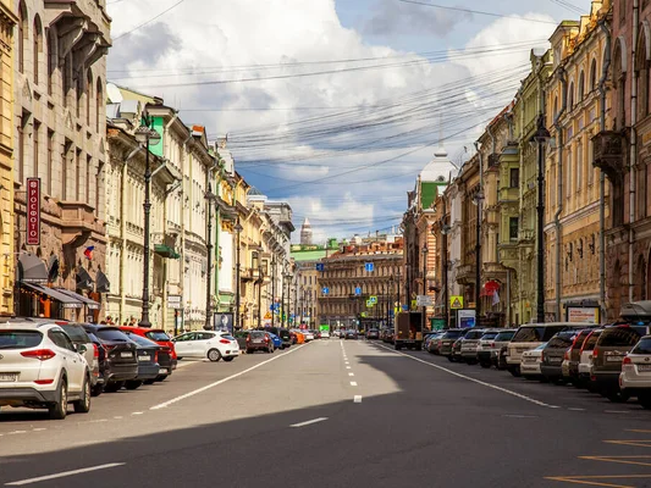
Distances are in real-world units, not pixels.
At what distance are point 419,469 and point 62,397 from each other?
379 inches

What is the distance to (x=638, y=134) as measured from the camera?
5212 centimetres

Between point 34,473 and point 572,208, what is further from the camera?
point 572,208

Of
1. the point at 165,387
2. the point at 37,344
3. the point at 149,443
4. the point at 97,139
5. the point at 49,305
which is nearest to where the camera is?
the point at 149,443

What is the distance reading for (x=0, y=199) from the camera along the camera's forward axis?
1567 inches

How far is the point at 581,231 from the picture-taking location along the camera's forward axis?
66.8 meters

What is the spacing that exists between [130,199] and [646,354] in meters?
50.2

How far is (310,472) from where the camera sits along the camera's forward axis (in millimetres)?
13384

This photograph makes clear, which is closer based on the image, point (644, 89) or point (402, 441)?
point (402, 441)

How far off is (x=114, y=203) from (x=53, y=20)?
21758 millimetres

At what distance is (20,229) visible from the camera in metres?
42.9

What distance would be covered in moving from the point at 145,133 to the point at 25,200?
28.2 ft

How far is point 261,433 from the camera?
18443mm

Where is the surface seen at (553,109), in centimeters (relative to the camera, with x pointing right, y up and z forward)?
(1292, 763, 7693)

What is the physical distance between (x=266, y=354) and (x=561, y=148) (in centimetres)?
1996

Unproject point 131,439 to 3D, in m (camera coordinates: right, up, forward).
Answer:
(-2.48, -2.51, 17.42)

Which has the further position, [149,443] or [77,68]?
[77,68]

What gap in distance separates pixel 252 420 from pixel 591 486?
9664 millimetres

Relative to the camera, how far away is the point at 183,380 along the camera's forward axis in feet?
130

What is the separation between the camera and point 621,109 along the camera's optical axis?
55.2m

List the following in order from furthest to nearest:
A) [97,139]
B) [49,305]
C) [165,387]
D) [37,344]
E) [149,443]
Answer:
[97,139] → [49,305] → [165,387] → [37,344] → [149,443]

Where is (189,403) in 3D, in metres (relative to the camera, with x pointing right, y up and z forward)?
(-2.65, -3.11, 26.61)

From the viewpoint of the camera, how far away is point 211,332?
60874 millimetres
